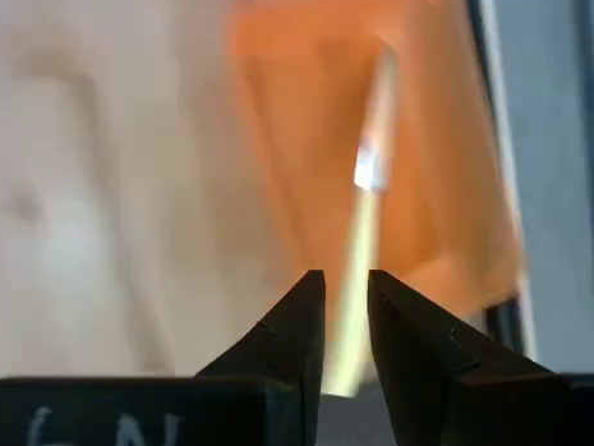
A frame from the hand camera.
> Depth estimate for the spot at pixel (x=95, y=104), please. (Unit: millimetres) A rough figure will do. Don't use digits.
Two hundred thirty-seven millimetres.
> Report the depth value at the spot at pixel (x=300, y=367). (Unit: millimetres) A rough figure will do. Don't use digits.
Sixty-two millimetres.
> Can you tell if the spot at pixel (x=212, y=326) is more than 500 millimetres away from the camera? (yes/no)
No.
> How much farther into the scene does the spot at pixel (x=589, y=147) lie than the spot at pixel (x=248, y=171), in millimetres? A rough figure will do. Don't use digits.
One thousand one hundred thirty-four millimetres.
> What's the camera depth reading for the spot at pixel (x=451, y=267), in millimetres? A rough figure will do. Don't use digits.
Two hundred seventy-eight millimetres.
> Estimate the real-world distance between the spot at pixel (x=137, y=95) and the spot at pixel (x=300, y=367). (Unit: millimetres) A rough figure will do. Don't use digits.
Two hundred twenty-three millimetres.
> Check whether the distance from the camera to the spot at pixel (x=137, y=95) exceeds 100 millimetres. (yes/no)
Yes.
> Estimate the true distance between the spot at pixel (x=212, y=326) and the spot at pixel (x=451, y=267). (Unit: millimetres) A rough figure will do. Don't use digits.
One hundred sixty-one millimetres.
